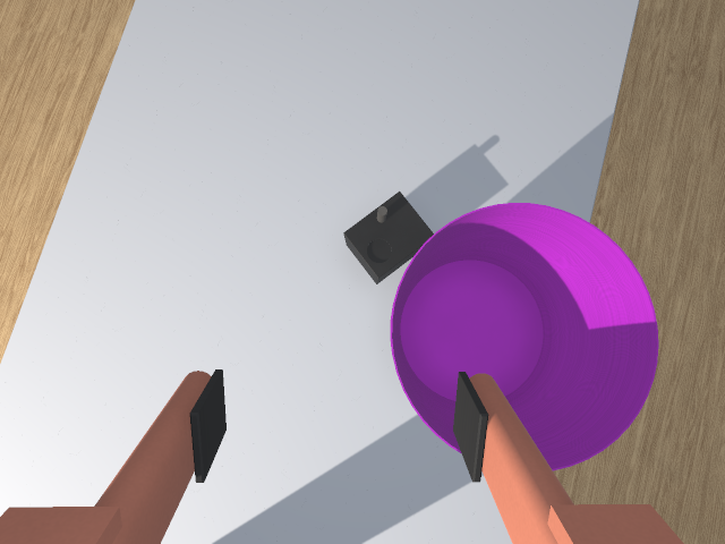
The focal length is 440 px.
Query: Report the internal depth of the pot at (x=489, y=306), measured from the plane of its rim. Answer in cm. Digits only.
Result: 17.7
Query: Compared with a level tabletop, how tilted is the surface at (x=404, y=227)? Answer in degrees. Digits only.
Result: 0
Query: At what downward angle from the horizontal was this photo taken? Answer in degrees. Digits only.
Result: 83
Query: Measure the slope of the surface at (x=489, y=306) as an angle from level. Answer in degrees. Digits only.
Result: 0
